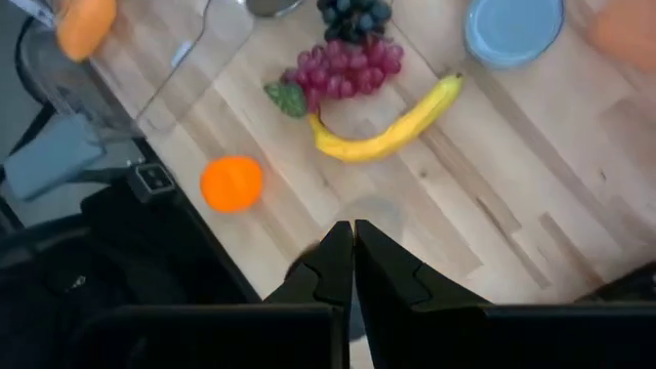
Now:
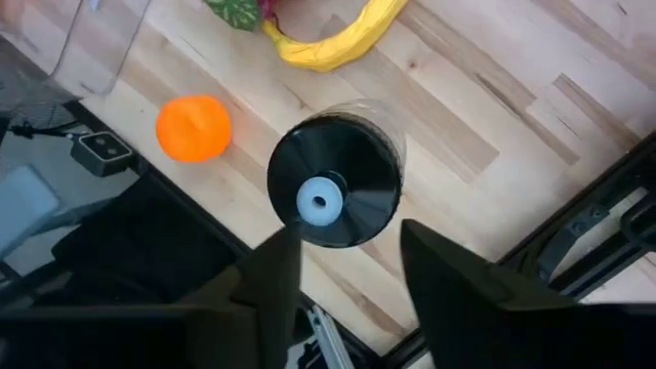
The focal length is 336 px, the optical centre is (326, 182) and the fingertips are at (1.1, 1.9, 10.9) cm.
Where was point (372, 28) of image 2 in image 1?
[394, 144]
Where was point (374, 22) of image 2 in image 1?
[396, 140]
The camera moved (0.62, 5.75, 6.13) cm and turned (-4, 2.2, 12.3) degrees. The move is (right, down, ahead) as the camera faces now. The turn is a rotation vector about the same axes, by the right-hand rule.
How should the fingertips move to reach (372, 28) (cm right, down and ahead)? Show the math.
Same point in image 1: (394, 144)
Lens distortion: small
Corrected for the turn = (394, 144) rotated by (4, -2.2, -12.3) degrees = (369, 108)
Parallax in y = 108 − 28 = 80 px
Pixels from centre = 108 − 182 = -74 px
Depth = (focal length × move down − pixels from centre × move ahead) / parallax = (336 × 5.75 − (-74) × 6.13) / 80 = (1932 − (-453.62)) / 80 = 2385.62 / 80 = 29.8 cm
Right of the camera = (x − centre x) × depth / focal length = (372 − 326) × 29.8 / 336 = 4.1 cm
Down from the camera = (y − centre y) × depth / focal length = (28 − 182) × 29.8 / 336 = -13.7 cm
From the fingertips = (right, down, depth) − fingertips = (4.1, -13.7, 29.8) − (1.1, 1.9, 10.9) = (3.0, -15.6, 18.9) cm
Between the fingers? no
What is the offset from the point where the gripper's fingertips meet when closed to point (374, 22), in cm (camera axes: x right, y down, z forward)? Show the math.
Same point in image 1: (396, 140)
Lens distortion: small
Corrected for the turn = (396, 140) rotated by (4, -2.2, -12.3) degrees = (370, 104)
Parallax in y = 104 − 22 = 82 px
Pixels from centre = 104 − 182 = -78 px
Depth = (focal length × move down − pixels from centre × move ahead) / parallax = (336 × 5.75 − (-78) × 6.13) / 82 = (1932 − (-478.14)) / 82 = 2410.14 / 82 = 29.4 cm
Right of the camera = (x − centre x) × depth / focal length = (374 − 326) × 29.4 / 336 = 4.2 cm
Down from the camera = (y − centre y) × depth / focal length = (22 − 182) × 29.4 / 336 = -14.0 cm
From the fingertips = (right, down, depth) − fingertips = (4.2, -14.0, 29.4) − (1.1, 1.9, 10.9) = (3.1, -15.9, 18.5) cm
Between the fingers? no
